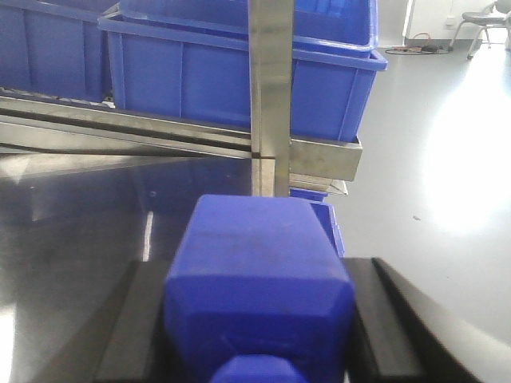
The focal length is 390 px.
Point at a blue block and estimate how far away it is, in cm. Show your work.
Pixel: (258, 283)
Endpoints: (165, 289), (353, 289)
Size in pixels = 353 - 165 = 188 px
Actual size: about 3.9 cm
Depth = focal length * actual size / size in pixels = 390 * 3.9 / 188 = 8.1 cm
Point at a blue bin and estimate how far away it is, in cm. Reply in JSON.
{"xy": [53, 55], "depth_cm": 72.1}
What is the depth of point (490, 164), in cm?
213.7
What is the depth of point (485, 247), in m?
1.54
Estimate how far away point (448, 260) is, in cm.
148.3
